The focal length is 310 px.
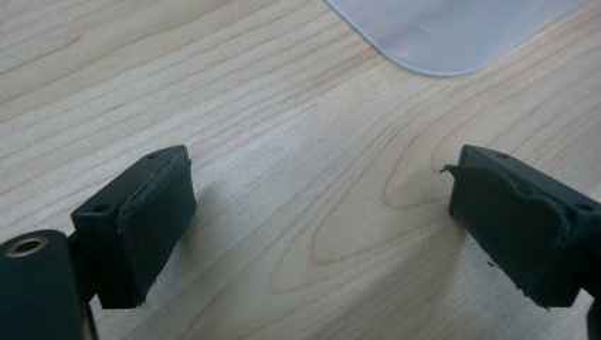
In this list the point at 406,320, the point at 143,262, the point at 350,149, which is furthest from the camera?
the point at 350,149

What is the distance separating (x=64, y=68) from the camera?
0.405ft

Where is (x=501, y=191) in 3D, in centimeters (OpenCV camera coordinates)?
(4.6, 0.5, 7.0)

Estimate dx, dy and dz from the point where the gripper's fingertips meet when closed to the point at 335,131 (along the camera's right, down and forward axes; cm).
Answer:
(0.3, -1.6, 0.2)

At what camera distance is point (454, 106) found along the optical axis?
4.66 inches

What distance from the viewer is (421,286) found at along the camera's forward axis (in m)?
0.093

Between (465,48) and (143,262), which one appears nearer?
(143,262)

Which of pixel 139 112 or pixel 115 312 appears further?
pixel 139 112

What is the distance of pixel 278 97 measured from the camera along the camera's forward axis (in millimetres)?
119

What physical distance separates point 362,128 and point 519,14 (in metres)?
0.095

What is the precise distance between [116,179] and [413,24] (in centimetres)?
12.8

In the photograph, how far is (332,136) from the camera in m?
0.112

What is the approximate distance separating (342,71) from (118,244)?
99 mm

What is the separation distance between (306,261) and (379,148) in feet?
0.155

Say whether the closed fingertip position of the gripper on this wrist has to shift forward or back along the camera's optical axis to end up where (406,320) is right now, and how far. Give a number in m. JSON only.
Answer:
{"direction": "back", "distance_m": 0.023}

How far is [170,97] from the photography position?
11.9 centimetres

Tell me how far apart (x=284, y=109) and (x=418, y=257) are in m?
0.069

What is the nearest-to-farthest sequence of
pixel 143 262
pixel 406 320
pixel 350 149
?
1. pixel 143 262
2. pixel 406 320
3. pixel 350 149

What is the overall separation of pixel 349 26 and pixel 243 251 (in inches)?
4.08

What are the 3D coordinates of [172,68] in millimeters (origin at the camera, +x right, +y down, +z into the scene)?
(-52, -41, 124)

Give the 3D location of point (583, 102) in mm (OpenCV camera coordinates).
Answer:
(111, -27, 120)

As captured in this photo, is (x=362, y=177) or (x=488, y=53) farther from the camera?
(x=488, y=53)

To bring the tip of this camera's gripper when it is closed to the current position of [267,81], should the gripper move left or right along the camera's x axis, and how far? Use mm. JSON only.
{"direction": "left", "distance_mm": 23}

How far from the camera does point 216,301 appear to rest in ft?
0.298

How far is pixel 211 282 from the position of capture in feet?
0.304

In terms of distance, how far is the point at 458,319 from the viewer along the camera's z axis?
89 mm

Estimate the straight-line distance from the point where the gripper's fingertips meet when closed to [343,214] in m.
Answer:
0.017
